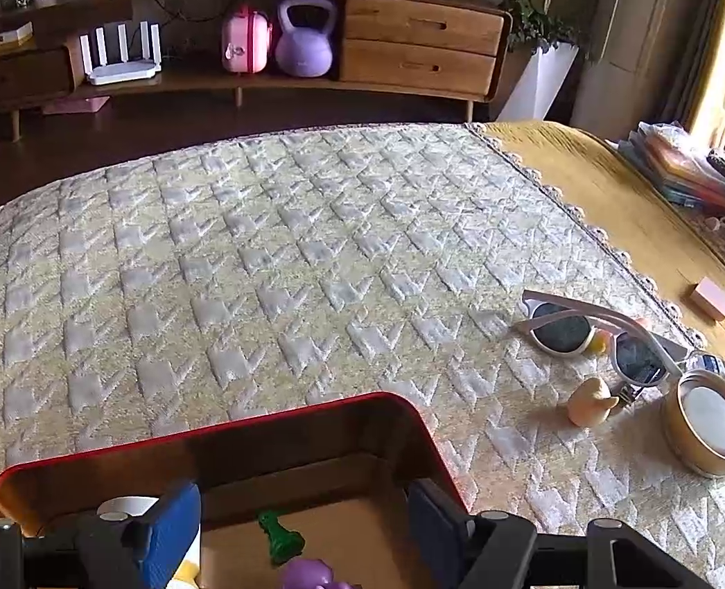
Question: For this image, determine the depth of the spot at pixel (712, 522). (in millimetres)
Answer: 249

Question: what is distance between the spot at pixel (536, 206) and the spot at pixel (712, 522)
(in millimetres)
Answer: 317

Question: Which is further into the scene, the spot at pixel (588, 364) or the spot at pixel (536, 206)?
Answer: spot at pixel (536, 206)

Question: depth from camera for the spot at pixel (412, 470)
(in millimetres)
Answer: 218

Question: Work out how far the spot at pixel (210, 19) is from the camera's viewpoint. (in millimetres)
Answer: 1578

Question: i need the depth for the spot at pixel (482, 172)
(in millimetres)
Answer: 505

Question: Say the depth of the spot at pixel (55, 303). (in millimetres)
Answer: 305

Question: How long would a straight line from the spot at pixel (482, 172) to the spot at pixel (588, 364) be (millimetres)?
Answer: 244

